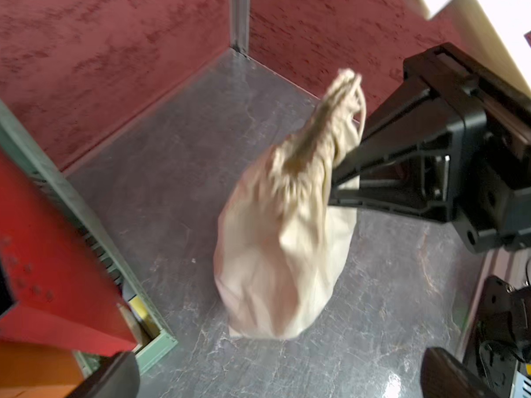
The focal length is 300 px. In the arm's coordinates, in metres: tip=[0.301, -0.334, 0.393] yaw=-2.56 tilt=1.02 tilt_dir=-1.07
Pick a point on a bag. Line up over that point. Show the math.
Bag: pixel (284, 237)
Spot straight below the gripper: (246, 385)
Error right in the picture ≈ 0.005 m
Error up in the picture ≈ 0.053 m
Picture right, in the arm's axes = (cos(yaw), sin(yaw)) = (cos(-2.56), sin(-2.56)) = (-0.836, -0.549)
Picture up, in the arm's axes = (-sin(yaw), cos(yaw)) = (0.549, -0.836)
Move = error right · picture right + error up · picture up = 0.005 · (-0.836, -0.549) + 0.053 · (0.549, -0.836) = (0.025, -0.047) m
Target = tip + move = (0.301, -0.334) + (0.025, -0.047) = (0.326, -0.381) m
Length of the move = √(0.025² + (-0.047)²) = 0.053 m
Lined up to begin with (within 0.02 m)? 0.053 ≥ 0.02, so no
